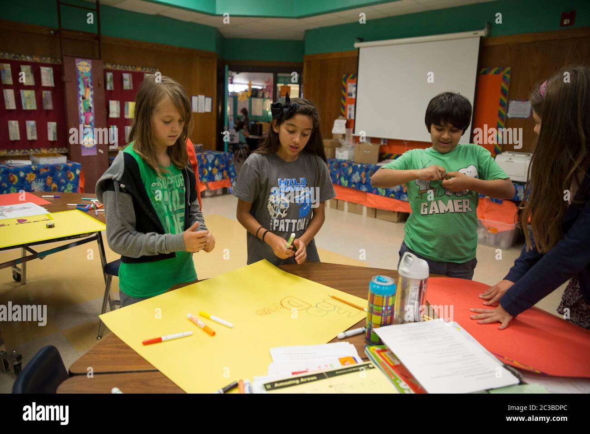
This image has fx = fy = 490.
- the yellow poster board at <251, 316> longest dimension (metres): 0.7
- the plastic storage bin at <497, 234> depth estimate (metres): 3.9
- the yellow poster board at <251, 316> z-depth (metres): 1.5
